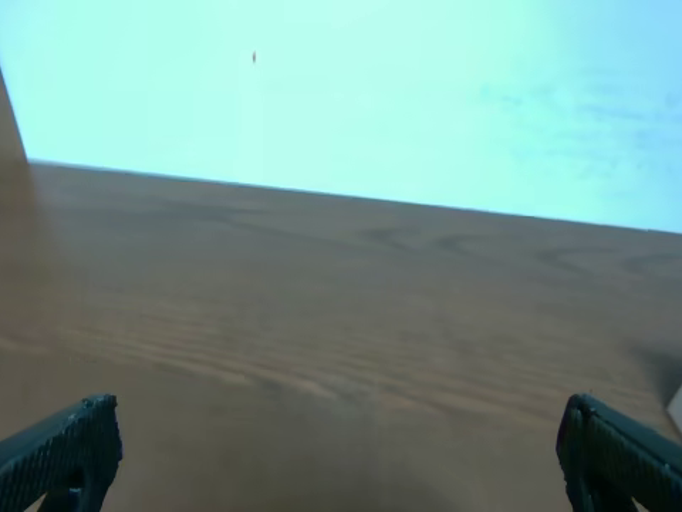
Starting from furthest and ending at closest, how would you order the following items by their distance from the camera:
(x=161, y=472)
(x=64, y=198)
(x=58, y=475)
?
(x=64, y=198)
(x=161, y=472)
(x=58, y=475)

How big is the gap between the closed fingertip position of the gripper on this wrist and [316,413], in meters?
0.23

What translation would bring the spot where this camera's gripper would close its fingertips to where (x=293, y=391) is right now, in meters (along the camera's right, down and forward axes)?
(-0.031, 0.063, 0.233)

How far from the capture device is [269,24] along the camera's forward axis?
1.714 feet

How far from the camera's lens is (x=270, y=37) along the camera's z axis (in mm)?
529

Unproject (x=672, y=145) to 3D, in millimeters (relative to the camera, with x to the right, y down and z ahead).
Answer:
(380, -126, 530)

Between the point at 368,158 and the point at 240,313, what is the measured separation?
0.927 ft

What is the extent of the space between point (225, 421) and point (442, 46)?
0.44 m

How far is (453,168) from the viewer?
57.7cm

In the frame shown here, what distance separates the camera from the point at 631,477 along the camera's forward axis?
0.07m

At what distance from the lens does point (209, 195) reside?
59.5 centimetres

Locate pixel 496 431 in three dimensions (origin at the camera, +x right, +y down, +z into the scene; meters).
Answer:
(0.104, 0.118, 0.310)

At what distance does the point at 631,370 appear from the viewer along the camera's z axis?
14.54 inches

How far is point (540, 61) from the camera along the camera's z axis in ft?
1.65

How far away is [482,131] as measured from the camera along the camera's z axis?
1.801ft

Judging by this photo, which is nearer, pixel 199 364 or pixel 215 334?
pixel 199 364

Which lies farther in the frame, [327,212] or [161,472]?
[327,212]

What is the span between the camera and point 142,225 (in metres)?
0.52

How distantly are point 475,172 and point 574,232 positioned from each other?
0.14 meters

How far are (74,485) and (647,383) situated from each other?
401mm

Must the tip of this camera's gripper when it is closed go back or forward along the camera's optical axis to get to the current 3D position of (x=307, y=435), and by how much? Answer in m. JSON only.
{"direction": "forward", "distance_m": 0.202}

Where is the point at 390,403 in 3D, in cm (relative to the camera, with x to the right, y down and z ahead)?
(3.4, 10.4, 32.5)

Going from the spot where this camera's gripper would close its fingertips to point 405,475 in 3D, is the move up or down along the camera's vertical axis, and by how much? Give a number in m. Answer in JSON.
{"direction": "down", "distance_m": 0.099}

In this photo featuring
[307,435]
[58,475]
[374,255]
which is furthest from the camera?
[374,255]

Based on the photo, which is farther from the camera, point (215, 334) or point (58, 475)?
point (215, 334)

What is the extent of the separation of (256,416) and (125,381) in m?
0.10

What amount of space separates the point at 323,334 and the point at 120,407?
0.16 meters
